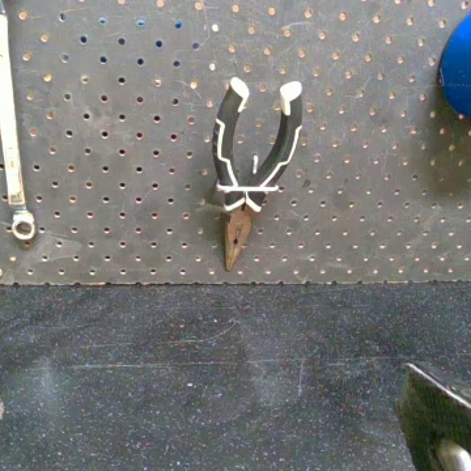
### How far into the scene is the pegboard at (425, 195), counting from the camera? Answer in cm.
The distance between the lens and the pegboard at (425, 195) is 37.1 centimeters.

### How far into the scene is the wrench at (4, 77), counting from the camera? Answer in cm.
The distance between the lens and the wrench at (4, 77) is 28.5 centimeters.

### Give me the in-plane correction for aiming the gripper at the wrench at (4, 77). Answer in cm.
Relative to where the gripper currently aims, the wrench at (4, 77) lies 13.6 centimeters to the left and 4.3 centimeters up.

### Checking alignment with the pegboard at (425, 195): does the arm go left or right?
To grasp the pegboard at (425, 195), the jaws have to slide right.

